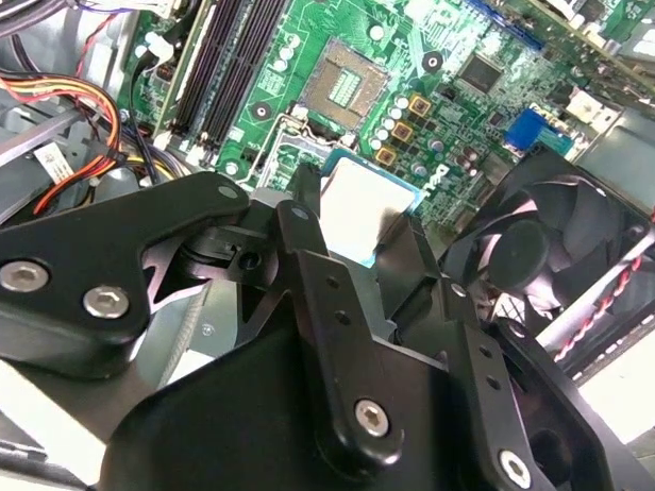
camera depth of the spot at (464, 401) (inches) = 3.2
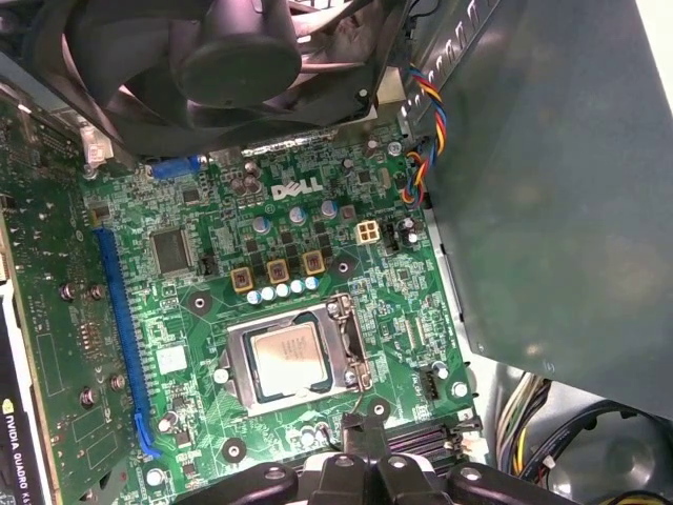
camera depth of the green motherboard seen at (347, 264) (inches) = 8.6
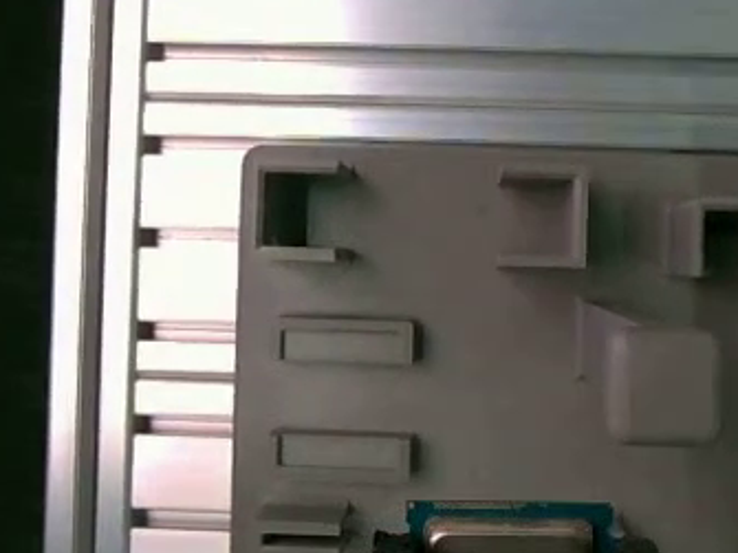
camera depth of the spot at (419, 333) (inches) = 14.3
